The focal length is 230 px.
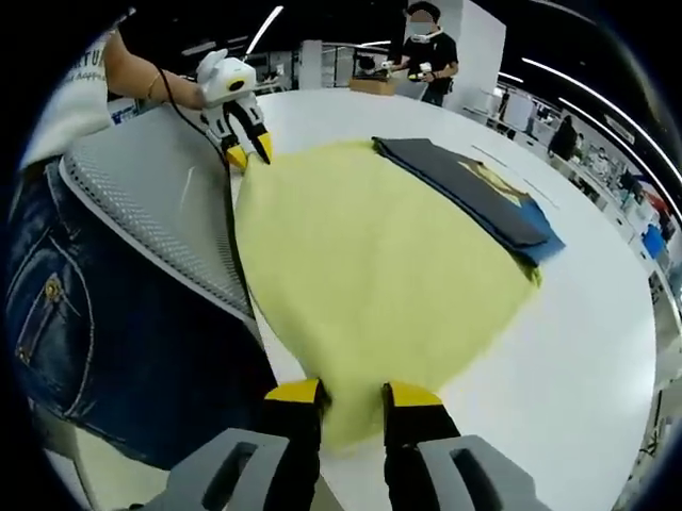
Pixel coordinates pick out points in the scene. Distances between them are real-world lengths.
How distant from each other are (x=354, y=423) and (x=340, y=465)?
0.027 m

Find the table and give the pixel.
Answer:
(586, 341)

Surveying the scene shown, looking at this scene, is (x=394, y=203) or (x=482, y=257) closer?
(x=482, y=257)

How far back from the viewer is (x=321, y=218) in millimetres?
204

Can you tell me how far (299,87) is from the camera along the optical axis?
3.945 meters

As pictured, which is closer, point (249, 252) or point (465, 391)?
point (465, 391)

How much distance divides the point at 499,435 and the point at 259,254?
0.716 ft

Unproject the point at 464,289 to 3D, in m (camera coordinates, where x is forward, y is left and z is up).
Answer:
(0.157, -0.087, -0.011)

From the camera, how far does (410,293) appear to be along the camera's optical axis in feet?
0.503

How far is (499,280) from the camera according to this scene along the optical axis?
0.166 meters

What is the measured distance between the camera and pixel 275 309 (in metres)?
0.145

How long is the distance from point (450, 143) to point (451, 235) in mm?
387

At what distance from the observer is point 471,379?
113mm

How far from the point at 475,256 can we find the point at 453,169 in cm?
19.4

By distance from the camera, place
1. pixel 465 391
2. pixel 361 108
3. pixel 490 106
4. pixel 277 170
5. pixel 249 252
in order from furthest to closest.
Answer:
pixel 490 106 → pixel 361 108 → pixel 277 170 → pixel 249 252 → pixel 465 391

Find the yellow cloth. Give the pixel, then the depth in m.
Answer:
[373, 266], 0.167 m

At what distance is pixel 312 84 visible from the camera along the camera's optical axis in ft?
13.077

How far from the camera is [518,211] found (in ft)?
0.817

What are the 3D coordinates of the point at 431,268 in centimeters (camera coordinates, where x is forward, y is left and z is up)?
(16.8, -6.3, 0.5)
